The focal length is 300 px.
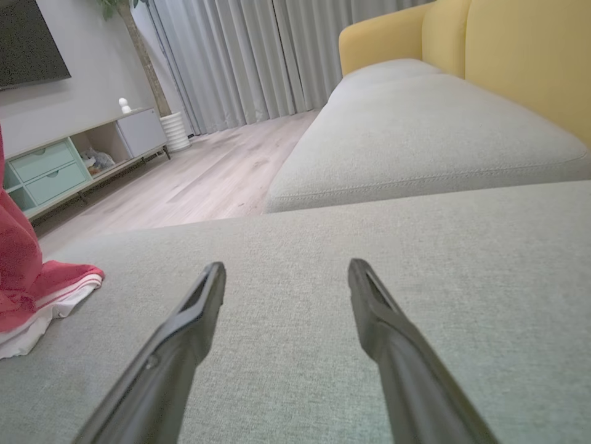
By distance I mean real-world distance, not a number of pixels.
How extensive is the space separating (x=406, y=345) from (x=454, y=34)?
1680mm

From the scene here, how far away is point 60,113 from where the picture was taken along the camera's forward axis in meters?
2.326

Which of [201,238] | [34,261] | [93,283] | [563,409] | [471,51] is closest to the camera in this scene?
[563,409]

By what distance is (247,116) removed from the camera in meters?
3.752

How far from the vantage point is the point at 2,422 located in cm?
19.1

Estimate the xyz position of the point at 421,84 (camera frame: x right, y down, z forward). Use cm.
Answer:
(42.9, -46.6, 109.3)

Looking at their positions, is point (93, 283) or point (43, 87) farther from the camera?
point (43, 87)

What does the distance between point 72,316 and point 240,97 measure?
373.7cm

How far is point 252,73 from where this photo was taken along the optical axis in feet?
11.526

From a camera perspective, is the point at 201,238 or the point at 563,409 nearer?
the point at 563,409

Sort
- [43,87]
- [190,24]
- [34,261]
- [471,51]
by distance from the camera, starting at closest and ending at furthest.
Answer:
1. [34,261]
2. [471,51]
3. [43,87]
4. [190,24]

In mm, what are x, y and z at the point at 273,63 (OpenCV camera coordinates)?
(-248, -1710, 3423)

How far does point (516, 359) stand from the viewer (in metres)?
0.153

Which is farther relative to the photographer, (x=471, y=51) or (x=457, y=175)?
(x=471, y=51)

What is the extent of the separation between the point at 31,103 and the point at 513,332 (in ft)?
9.683

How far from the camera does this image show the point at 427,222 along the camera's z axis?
0.291 m

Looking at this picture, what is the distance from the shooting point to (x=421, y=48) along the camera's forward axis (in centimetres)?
232.1

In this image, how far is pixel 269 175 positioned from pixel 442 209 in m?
1.559

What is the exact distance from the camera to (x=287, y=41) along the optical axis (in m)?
3.295

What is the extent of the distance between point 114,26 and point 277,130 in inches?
72.95

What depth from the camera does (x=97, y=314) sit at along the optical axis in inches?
10.92

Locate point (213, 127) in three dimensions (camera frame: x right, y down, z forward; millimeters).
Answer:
(-1026, -1172, 3884)

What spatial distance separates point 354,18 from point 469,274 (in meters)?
3.538
